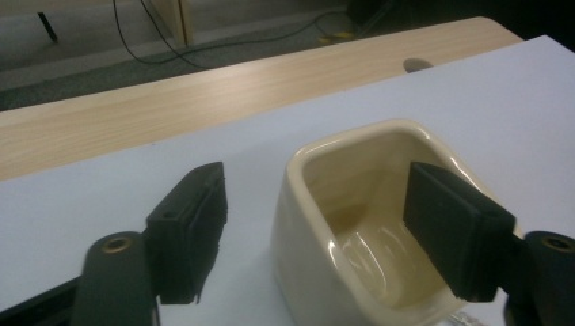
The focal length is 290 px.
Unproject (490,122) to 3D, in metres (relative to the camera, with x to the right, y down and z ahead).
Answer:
(0.226, -0.044, 0.323)

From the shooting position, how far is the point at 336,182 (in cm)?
16.3

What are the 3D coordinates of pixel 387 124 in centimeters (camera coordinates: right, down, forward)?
(5.0, -1.9, 14.6)

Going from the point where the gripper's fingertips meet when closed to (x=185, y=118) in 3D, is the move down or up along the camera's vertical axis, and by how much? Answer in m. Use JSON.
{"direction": "up", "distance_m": 0.050}

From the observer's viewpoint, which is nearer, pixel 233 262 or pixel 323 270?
pixel 323 270

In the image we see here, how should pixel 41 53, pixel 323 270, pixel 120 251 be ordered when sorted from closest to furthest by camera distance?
pixel 120 251
pixel 323 270
pixel 41 53

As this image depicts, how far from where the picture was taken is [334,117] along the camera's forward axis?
29.4cm

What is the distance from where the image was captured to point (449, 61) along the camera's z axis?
422 millimetres

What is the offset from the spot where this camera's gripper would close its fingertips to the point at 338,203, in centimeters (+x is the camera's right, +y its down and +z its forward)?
(2.2, 1.9, 7.2)

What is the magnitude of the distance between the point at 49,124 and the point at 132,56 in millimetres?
1230

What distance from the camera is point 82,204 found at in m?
0.209

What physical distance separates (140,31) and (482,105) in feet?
5.022

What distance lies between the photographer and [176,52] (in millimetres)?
1357

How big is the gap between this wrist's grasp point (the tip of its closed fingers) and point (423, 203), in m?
0.039

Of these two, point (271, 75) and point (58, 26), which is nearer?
point (271, 75)

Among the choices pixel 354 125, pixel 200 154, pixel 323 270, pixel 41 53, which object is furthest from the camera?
pixel 41 53

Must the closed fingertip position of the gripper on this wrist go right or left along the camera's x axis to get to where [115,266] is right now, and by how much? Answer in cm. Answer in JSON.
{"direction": "left", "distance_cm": 4.4}

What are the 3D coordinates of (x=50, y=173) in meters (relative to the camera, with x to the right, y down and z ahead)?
(-0.177, 0.008, 0.219)

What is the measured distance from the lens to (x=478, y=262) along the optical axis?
71 mm

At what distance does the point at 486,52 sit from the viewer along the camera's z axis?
451 mm

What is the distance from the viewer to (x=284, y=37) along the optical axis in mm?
1540

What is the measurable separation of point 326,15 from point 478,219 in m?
1.871

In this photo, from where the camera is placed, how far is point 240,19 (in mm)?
1575

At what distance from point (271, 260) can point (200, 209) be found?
0.458 feet

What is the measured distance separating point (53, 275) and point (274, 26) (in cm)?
161.7

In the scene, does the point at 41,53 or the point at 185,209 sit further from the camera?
the point at 41,53

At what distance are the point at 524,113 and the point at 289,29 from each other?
1433 millimetres
